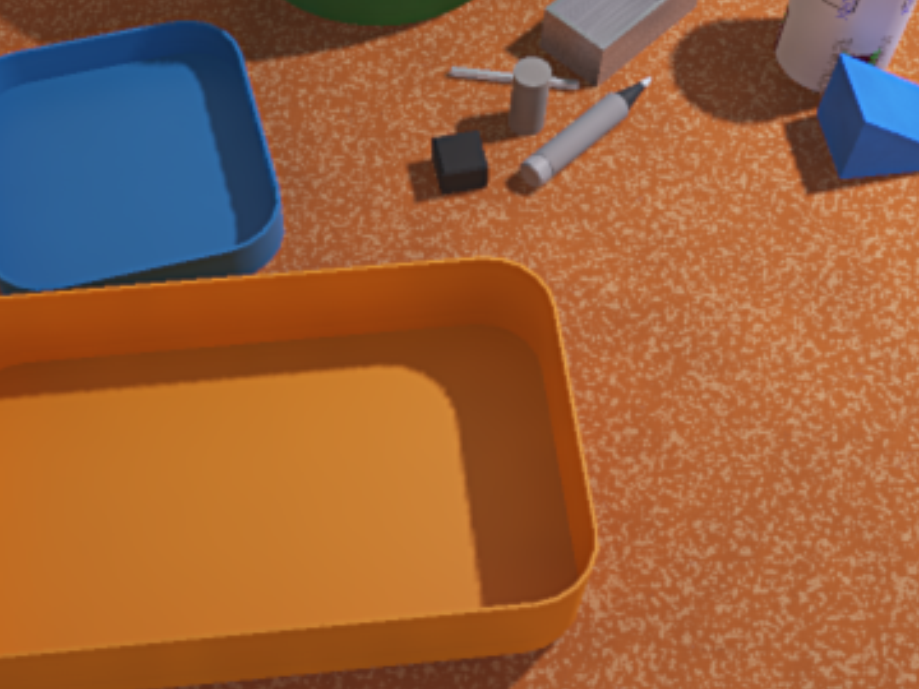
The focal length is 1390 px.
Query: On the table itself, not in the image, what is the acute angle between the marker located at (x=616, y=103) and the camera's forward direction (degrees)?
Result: 41°.
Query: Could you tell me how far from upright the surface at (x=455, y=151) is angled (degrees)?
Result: 90°.
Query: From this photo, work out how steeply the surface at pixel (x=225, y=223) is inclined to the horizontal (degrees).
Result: 0°.
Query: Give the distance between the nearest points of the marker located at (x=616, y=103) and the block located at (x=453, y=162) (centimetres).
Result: 1.9 centimeters.
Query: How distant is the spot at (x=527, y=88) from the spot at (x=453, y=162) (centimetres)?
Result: 5.7 centimeters.
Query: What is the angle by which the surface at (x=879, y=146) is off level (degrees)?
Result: 90°.
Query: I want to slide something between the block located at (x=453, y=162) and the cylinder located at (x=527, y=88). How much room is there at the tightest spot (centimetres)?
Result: 2.6 centimeters.
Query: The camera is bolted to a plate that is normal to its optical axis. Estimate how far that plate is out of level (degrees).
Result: 31°.
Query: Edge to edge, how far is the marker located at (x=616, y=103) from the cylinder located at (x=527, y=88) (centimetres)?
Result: 1.3 centimeters.
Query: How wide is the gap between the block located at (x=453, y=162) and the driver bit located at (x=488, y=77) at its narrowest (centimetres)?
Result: 5.1 centimeters.
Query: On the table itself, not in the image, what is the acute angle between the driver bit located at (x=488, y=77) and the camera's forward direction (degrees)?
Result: 87°.
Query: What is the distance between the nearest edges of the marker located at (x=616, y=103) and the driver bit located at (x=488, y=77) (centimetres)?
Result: 1.9 centimeters.
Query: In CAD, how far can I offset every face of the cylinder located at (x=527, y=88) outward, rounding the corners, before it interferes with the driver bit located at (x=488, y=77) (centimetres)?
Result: 1.6 centimeters.
